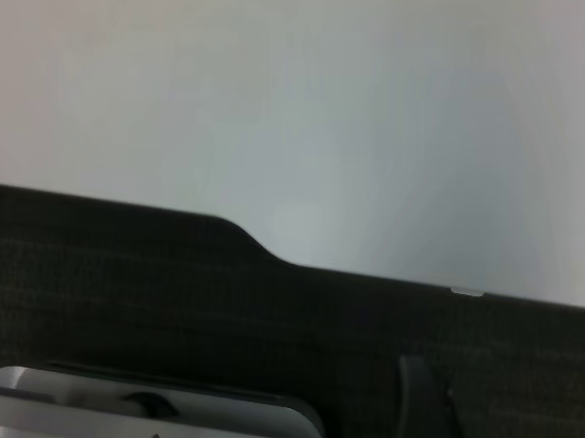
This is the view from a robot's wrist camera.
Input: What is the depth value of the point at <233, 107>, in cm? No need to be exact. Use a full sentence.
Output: Relative to the camera, the point at <233, 107> sits at a depth of 45 centimetres.
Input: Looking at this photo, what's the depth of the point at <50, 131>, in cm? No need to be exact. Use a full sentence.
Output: The point at <50, 131> lies at roughly 45 centimetres from the camera.
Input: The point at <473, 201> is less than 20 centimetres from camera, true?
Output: No.
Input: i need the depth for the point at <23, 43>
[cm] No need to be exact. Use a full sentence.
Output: From where the picture was taken, the point at <23, 43> is about 46 centimetres away.
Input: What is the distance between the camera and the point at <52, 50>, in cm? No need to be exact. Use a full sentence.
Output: The z-distance from the camera to the point at <52, 50> is 46 centimetres.
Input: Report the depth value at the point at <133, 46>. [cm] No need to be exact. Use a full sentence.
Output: The camera is separated from the point at <133, 46> by 45 centimetres.
